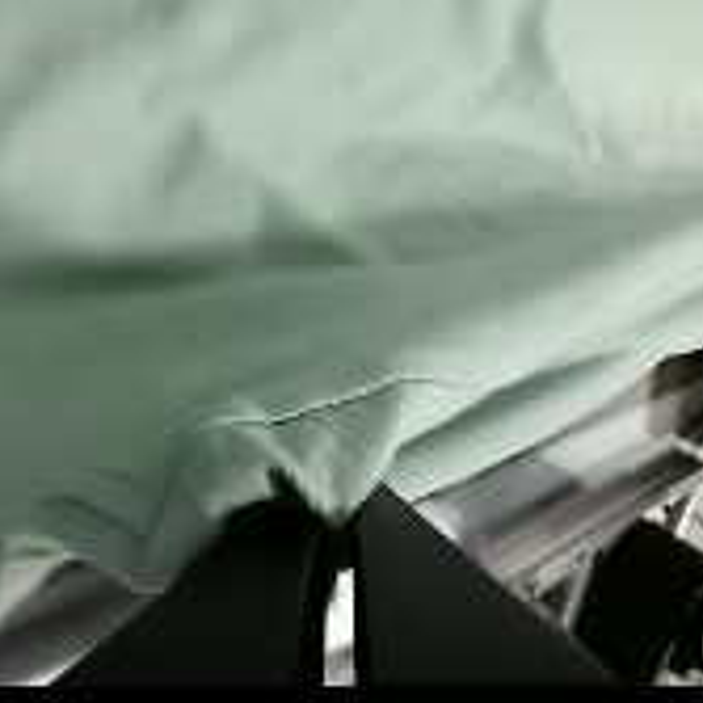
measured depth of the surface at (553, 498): 67 cm
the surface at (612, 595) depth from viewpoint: 76 cm
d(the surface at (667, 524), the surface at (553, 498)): 23 cm
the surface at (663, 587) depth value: 74 cm
